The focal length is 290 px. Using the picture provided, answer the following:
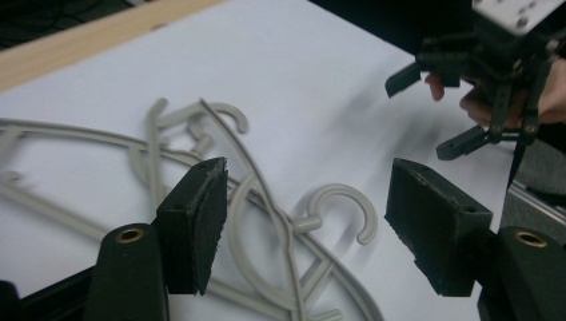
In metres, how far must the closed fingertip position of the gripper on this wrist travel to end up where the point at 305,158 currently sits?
0.215

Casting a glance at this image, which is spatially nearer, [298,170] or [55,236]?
[55,236]

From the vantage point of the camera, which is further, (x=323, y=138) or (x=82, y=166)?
(x=323, y=138)

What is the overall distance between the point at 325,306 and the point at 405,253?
0.098 m

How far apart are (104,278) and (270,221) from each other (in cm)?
22.7

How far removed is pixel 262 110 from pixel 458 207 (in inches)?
12.12

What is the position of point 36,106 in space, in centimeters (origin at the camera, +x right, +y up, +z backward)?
(-26.2, 5.8, -30.5)

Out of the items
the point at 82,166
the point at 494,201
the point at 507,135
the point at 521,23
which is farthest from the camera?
the point at 494,201

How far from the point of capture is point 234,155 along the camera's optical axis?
31.2 cm

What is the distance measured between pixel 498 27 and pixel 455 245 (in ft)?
0.833

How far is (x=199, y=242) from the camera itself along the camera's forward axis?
0.072 m

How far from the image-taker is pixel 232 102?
0.360 metres

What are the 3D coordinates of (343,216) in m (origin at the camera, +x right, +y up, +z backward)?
(0.061, -0.056, -0.293)

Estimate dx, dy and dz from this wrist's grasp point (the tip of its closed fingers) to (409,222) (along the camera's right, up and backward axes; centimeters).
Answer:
(2.9, -1.2, 2.5)

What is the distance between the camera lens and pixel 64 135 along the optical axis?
0.288m

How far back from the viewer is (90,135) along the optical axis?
0.941 feet

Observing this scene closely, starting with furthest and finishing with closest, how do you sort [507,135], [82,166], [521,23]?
[82,166] → [507,135] → [521,23]

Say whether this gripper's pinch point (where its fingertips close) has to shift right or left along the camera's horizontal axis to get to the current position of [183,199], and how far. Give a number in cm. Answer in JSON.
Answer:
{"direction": "left", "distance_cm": 3.4}

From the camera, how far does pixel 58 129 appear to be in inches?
11.13

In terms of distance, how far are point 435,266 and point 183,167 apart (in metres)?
0.258

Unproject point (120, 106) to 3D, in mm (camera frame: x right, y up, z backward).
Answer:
(-183, 61, -324)

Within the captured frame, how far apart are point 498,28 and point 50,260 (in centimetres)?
40.7

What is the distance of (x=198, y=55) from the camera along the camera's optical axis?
40.2 centimetres

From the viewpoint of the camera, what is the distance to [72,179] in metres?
0.264

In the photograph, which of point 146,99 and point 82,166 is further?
point 146,99

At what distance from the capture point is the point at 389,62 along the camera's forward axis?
47.4cm

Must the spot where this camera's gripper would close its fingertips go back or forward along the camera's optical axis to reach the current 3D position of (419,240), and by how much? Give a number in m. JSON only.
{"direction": "back", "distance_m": 0.030}
